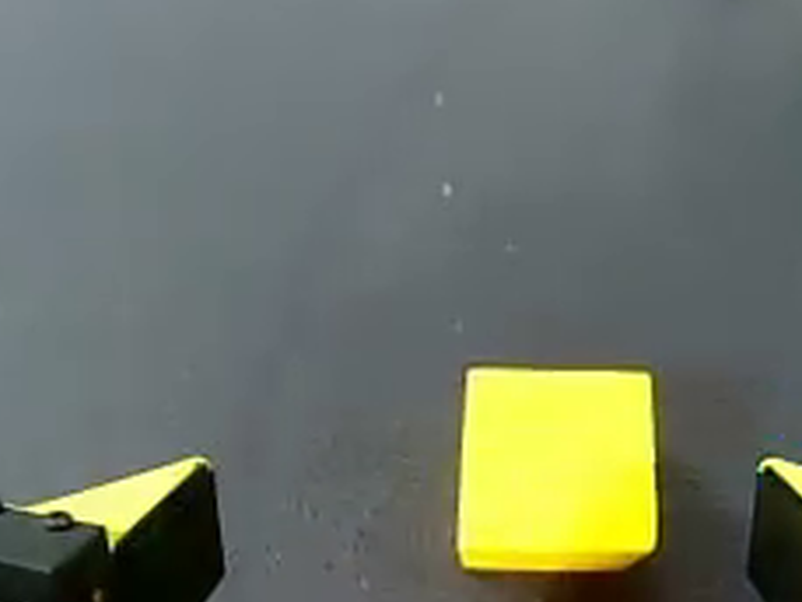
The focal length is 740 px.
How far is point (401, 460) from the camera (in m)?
0.138
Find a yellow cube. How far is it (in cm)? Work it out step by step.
Location: (555, 446)
Endpoints: (464, 469), (653, 469)
Size in the image = 653 - 464 = 189 px
Actual size ≈ 2.9 cm
Depth = focal length · actual size / size in the image = 740 · 2.9 / 189 = 11.4 cm
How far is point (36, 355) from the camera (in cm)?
14.6
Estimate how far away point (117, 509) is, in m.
0.078
